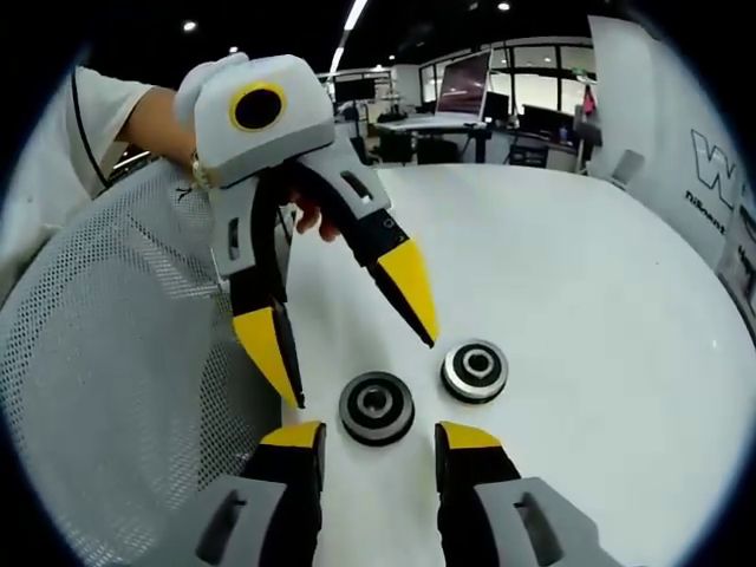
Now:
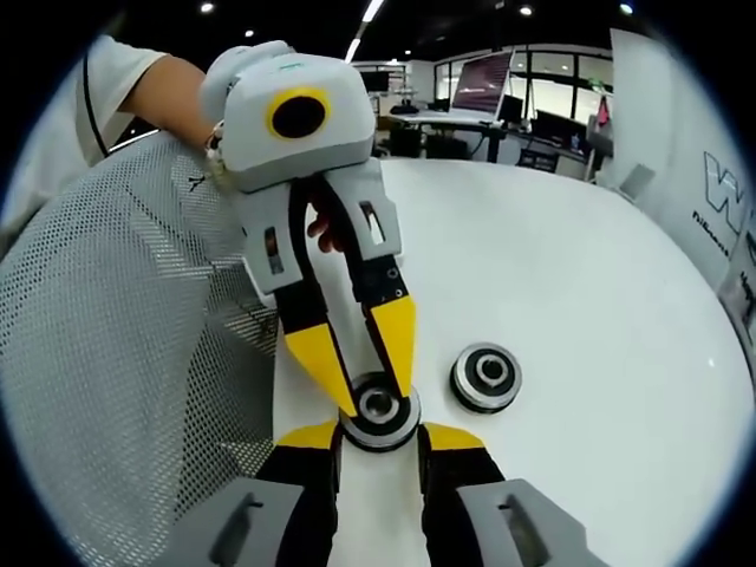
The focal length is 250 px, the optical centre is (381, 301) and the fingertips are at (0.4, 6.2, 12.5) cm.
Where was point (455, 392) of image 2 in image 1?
[445, 386]
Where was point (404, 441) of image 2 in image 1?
[401, 433]
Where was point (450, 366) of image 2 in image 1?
[440, 362]
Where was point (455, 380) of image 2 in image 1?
[445, 375]
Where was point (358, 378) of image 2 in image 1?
[357, 378]
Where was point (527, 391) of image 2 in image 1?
[516, 381]
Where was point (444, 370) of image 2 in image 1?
[434, 366]
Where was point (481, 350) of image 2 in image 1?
[468, 345]
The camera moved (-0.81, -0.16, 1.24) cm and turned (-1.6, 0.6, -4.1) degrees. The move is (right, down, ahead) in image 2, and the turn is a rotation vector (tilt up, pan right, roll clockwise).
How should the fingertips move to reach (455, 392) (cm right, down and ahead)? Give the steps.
Match in image 1: (445, 386)
Lens distortion: too large to triangulate
Estimated depth ≈ 13.1 cm
Right of the camera ≈ 4.2 cm
Down from the camera ≈ 5.2 cm
Offset = (right, down, depth) − fingertips = (4.2, 5.2, 13.1) − (0.4, 6.2, 12.5) = (3.8, -1.0, 0.6) cm
Between the fingers? maybe
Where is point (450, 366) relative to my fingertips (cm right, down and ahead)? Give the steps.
Match in image 1: (440, 362)
Lens distortion: too large to triangulate
Estimated depth ≈ 15.1 cm
Right of the camera ≈ 4.4 cm
Down from the camera ≈ 4.2 cm
Offset = (right, down, depth) − fingertips = (4.4, 4.2, 15.1) − (0.4, 6.2, 12.5) = (4.0, -2.0, 2.6) cm
Between the fingers? no
